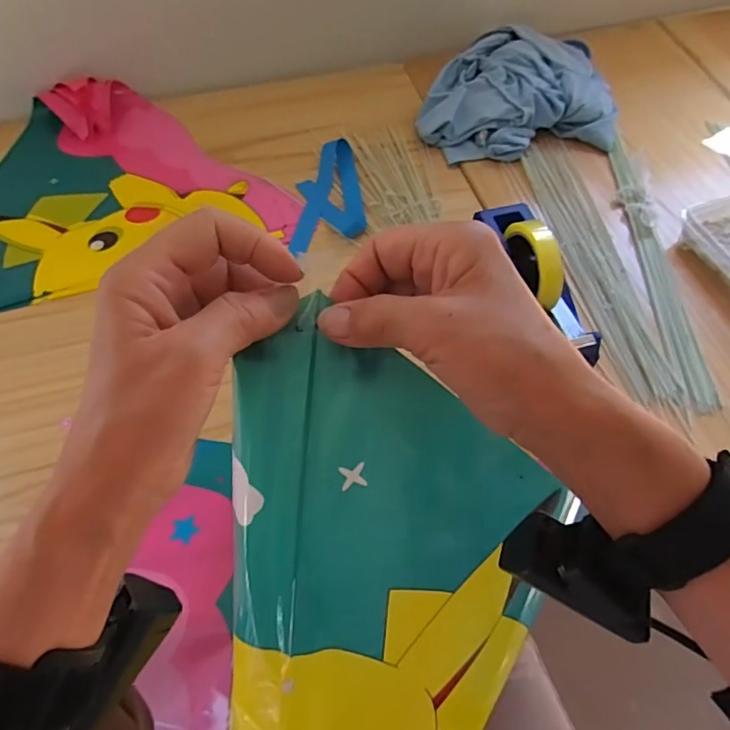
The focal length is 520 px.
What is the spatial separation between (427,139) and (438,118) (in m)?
0.030

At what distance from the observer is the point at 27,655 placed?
0.188m

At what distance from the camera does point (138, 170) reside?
29.32 inches

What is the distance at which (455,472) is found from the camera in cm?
30.9

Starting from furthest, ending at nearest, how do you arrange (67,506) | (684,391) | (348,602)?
(684,391) → (348,602) → (67,506)

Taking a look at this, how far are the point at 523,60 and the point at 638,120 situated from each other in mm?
217

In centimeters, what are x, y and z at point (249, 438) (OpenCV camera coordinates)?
(-5.9, 3.7, 26.4)

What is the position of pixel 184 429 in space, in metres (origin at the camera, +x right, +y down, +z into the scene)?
(-0.071, 0.025, 0.204)

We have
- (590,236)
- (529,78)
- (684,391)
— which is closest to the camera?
(684,391)

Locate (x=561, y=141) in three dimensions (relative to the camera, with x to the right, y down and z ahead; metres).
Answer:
(0.298, -0.340, 0.787)

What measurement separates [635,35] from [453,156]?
0.468 m

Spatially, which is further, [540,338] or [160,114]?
[160,114]

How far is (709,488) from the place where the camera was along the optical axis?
0.203m

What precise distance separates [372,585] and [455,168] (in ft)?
2.097

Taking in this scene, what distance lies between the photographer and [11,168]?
72.9 centimetres

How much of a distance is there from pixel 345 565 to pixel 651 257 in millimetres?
589

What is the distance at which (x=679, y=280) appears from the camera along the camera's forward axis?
64.9 centimetres

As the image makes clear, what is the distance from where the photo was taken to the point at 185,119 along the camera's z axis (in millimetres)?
786

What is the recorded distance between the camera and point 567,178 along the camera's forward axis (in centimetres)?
73.3

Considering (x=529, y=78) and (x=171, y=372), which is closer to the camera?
(x=171, y=372)

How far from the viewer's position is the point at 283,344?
250 mm

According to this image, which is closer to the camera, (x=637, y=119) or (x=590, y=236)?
(x=590, y=236)

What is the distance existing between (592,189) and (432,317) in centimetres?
64.1
